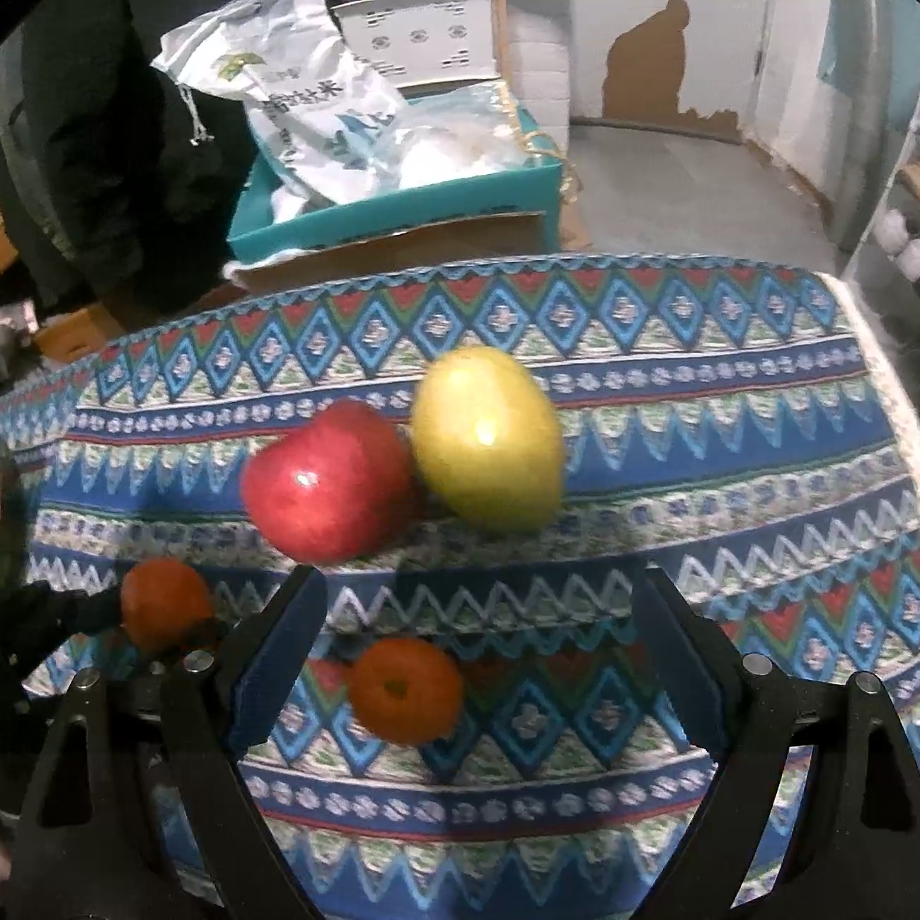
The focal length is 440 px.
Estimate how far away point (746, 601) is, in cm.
17.2
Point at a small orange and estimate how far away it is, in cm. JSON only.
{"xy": [405, 685], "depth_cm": 14.0}
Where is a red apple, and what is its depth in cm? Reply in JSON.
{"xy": [330, 493], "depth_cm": 15.0}
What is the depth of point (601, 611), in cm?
18.2
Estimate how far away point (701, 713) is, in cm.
6.6
